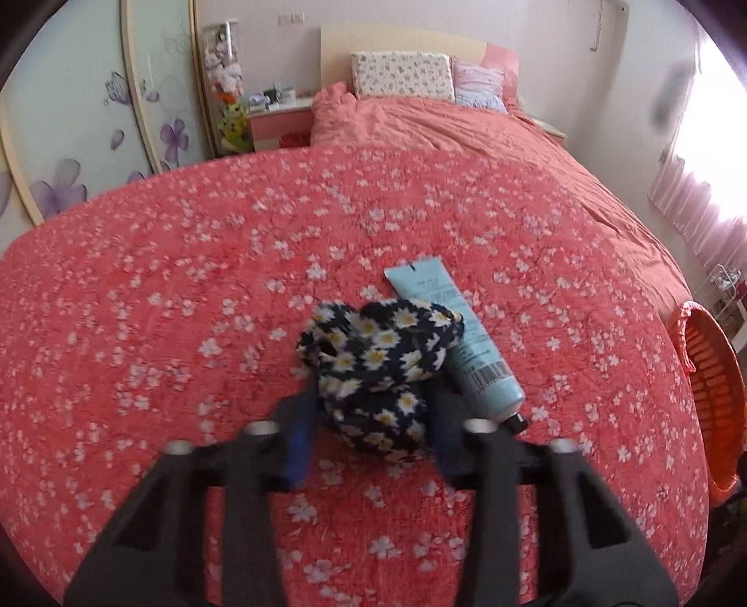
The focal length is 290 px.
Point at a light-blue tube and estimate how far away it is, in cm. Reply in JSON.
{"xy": [475, 363], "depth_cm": 12.0}
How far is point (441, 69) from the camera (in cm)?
135.9
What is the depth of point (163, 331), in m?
0.143
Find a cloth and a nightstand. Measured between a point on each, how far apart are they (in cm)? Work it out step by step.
Cloth: pixel (369, 357), depth ≈ 9.7 cm
Nightstand: pixel (556, 136), depth ≈ 161.8 cm
Offset across the image ≈ 197.8 cm
Depth offset = 161.8 − 9.7 = 152.1 cm
Distance = √(offset across the image² + depth offset²) = √(197.8² + 152.1²) = 249.5 cm
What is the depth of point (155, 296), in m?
0.159
